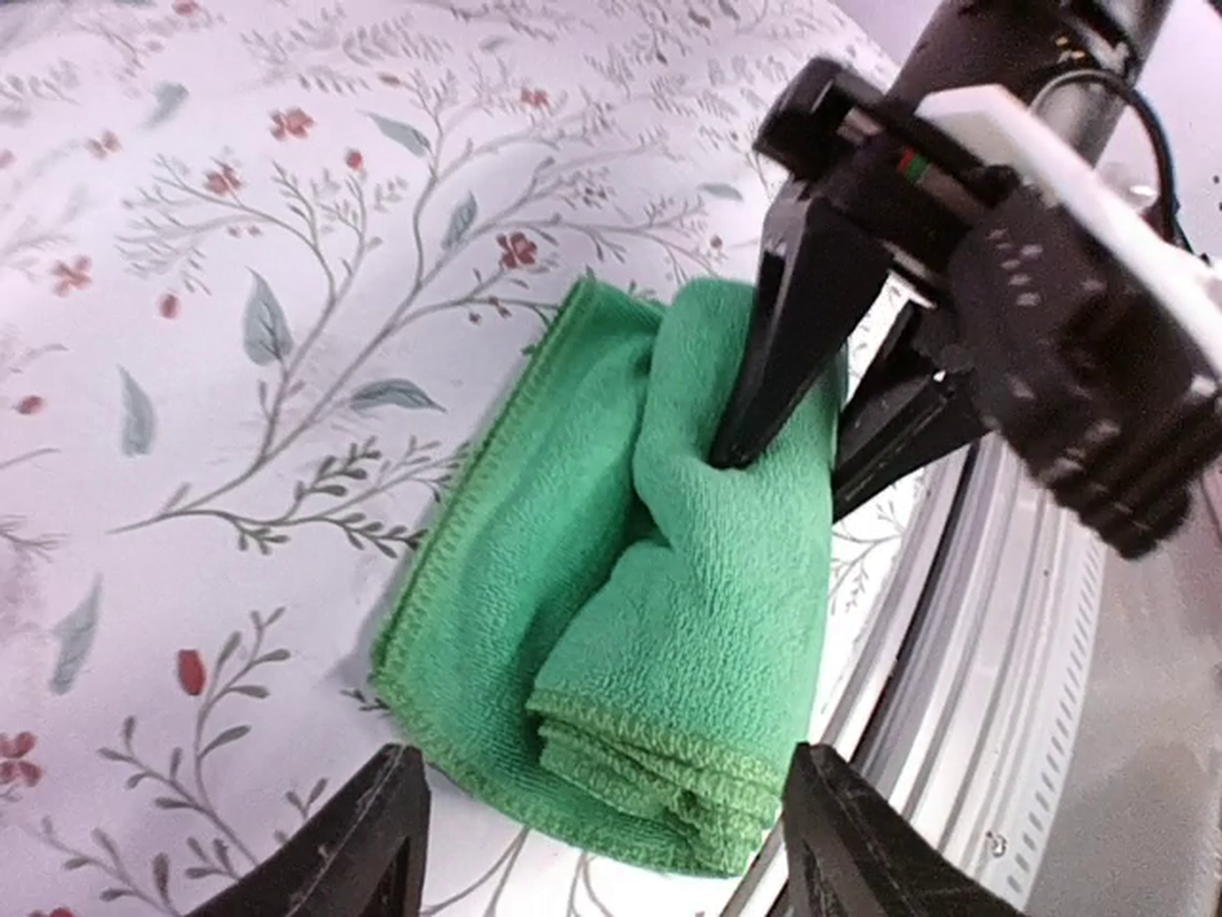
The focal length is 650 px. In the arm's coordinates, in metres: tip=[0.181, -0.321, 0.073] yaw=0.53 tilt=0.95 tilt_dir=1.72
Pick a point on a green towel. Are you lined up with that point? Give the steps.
Green towel: pixel (600, 644)
Going straight down, the gripper lands at: (500, 757)
Gap right in the image ~ 0.014 m
Gap up in the image ~ 0.026 m
Image right, in the arm's axes = (cos(yaw), sin(yaw)) = (cos(0.53), sin(0.53)) = (0.863, 0.506)
Image up, in the arm's axes = (-sin(yaw), cos(yaw)) = (-0.506, 0.863)
Move = gap right * image right + gap up * image up = 0.014 * (0.863, 0.506) + 0.026 * (-0.506, 0.863) = (-0.001, 0.030) m
New position = tip + move = (0.181, -0.321) + (-0.001, 0.030) = (0.180, -0.291) m
Length of the move = sqrt((-0.001)**2 + 0.030**2) = 0.030 m
Lined up (within 0.02 m)? 0.030 >= 0.02, so no
